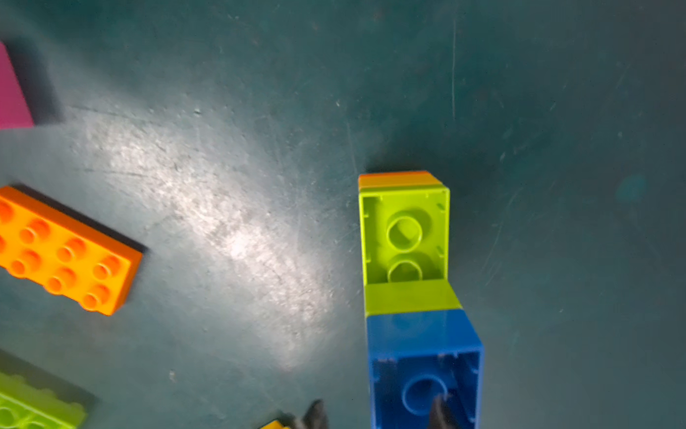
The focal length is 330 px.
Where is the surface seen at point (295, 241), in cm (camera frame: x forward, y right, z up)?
(17.0, -2.3, -1.3)

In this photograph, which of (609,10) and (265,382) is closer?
(609,10)

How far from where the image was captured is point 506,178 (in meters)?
0.155

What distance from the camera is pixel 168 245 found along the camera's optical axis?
175 millimetres

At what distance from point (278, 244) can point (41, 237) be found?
0.105 meters

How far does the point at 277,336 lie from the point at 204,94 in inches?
4.68

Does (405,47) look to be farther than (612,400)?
No

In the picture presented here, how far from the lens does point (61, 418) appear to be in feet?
0.618

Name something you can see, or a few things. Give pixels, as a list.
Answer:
- blue brick (420, 341)

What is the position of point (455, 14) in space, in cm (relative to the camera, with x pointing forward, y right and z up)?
(14.1, 4.8, 7.9)

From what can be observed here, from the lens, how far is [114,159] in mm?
166

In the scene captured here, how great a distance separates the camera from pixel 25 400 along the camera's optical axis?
18.6 cm

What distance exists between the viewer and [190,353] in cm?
19.0

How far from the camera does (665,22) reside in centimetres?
13.5

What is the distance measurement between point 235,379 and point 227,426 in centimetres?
3.3

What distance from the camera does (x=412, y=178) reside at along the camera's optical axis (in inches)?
5.24

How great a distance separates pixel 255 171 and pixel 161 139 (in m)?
0.044

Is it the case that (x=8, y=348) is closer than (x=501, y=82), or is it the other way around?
(x=501, y=82)
